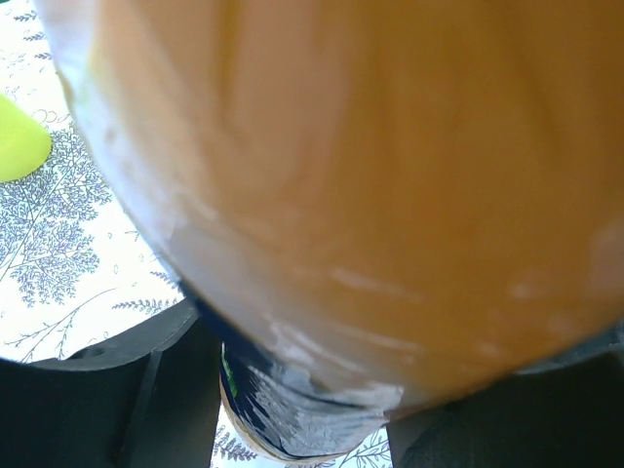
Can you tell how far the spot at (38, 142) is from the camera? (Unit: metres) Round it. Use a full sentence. From where the picture was taken, the spot at (38, 142) is about 0.23 metres away.
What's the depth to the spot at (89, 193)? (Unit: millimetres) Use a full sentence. The estimated depth of the spot at (89, 193) from the camera is 235 millimetres.
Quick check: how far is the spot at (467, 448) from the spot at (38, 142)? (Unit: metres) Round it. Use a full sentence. The spot at (467, 448) and the spot at (38, 142) are 0.27 metres apart.
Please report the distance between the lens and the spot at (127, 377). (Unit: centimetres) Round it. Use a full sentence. The estimated depth of the spot at (127, 377) from the camera is 6 centimetres.
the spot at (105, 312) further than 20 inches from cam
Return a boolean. false
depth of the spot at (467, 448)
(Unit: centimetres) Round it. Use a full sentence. In this image, the depth of the spot at (467, 448) is roughly 6 centimetres.
